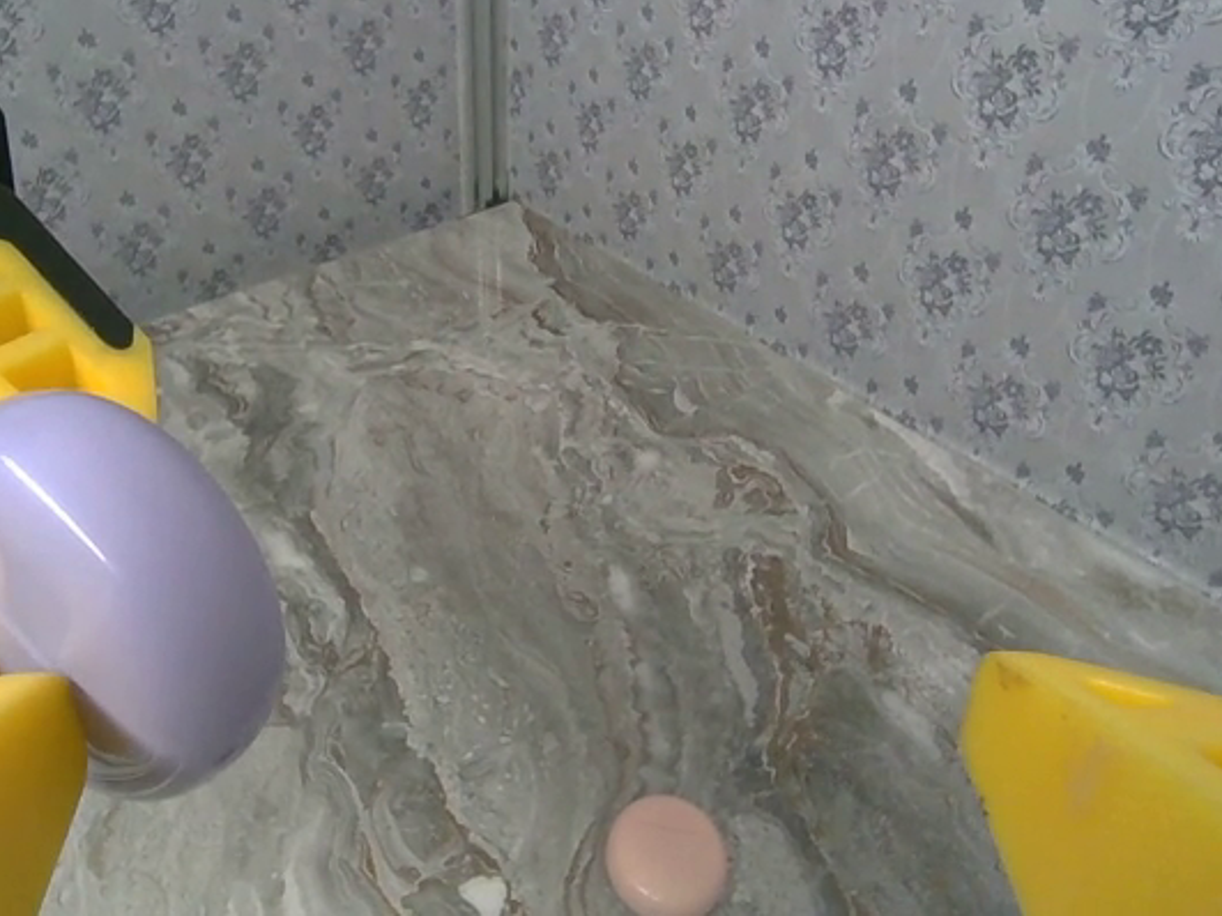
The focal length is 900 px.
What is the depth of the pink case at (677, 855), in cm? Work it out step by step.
Physical size ≈ 5.0 cm
Edges: (606, 855), (728, 855)
Size in the image = 728 - 606 = 122 px
Depth = focal length * physical size / size in the image = 900 * 5.0 / 122 = 36.9 cm
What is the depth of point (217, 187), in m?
0.786
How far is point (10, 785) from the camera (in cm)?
8.2
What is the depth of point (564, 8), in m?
0.785
